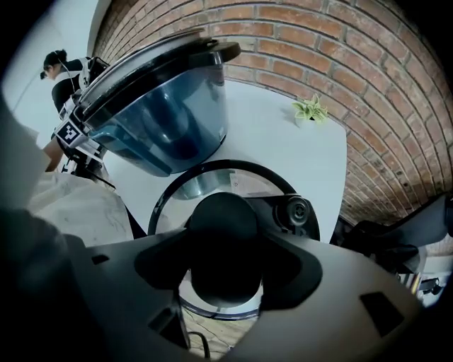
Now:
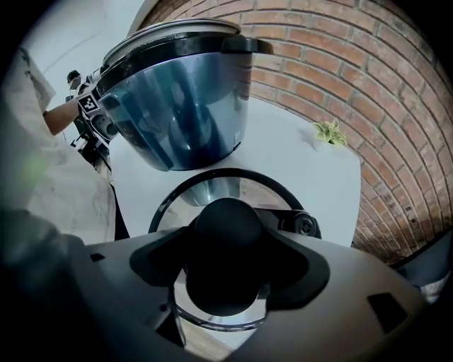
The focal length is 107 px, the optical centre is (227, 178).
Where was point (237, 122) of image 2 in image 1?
[219, 121]
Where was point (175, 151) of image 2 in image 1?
[171, 160]
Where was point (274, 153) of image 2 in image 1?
[258, 138]
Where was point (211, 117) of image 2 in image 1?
[195, 125]
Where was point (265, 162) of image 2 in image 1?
[252, 149]
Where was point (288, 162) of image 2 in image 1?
[273, 145]
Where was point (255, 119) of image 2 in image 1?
[236, 105]
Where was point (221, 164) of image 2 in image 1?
[213, 159]
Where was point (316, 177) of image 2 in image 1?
[300, 155]
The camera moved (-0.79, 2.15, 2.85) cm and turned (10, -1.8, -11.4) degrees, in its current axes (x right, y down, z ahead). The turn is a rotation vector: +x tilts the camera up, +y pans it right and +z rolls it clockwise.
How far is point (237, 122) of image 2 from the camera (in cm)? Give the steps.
In image 1: (219, 121)
Lens distortion: small
Without the rotation = (219, 121) rotated by (-10, 1.8, 11.4) degrees = (232, 143)
Disparity in y = 143 − 122 = 21 px
Pixels from centre = 143 − 178 = -35 px
Depth = (focal length × move down − pixels from centre × move ahead) ÷ disparity = (107 × 2.15 − (-35) × 2.85) ÷ 21 = (230.05 − (-99.75)) ÷ 21 = 329.8 ÷ 21 = 15.7 cm
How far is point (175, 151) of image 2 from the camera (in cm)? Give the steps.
In image 1: (171, 160)
Lens distortion: small
Without the rotation = (171, 160) rotated by (-10, 1.8, 11.4) degrees = (179, 169)
Disparity in y = 169 − 151 = 18 px
Pixels from centre = 169 − 178 = -9 px
Depth = (focal length × move down − pixels from centre × move ahead) ÷ disparity = (107 × 2.15 − (-9) × 2.85) ÷ 18 = (230.05 − (-25.65)) ÷ 18 = 255.7 ÷ 18 = 14.2 cm
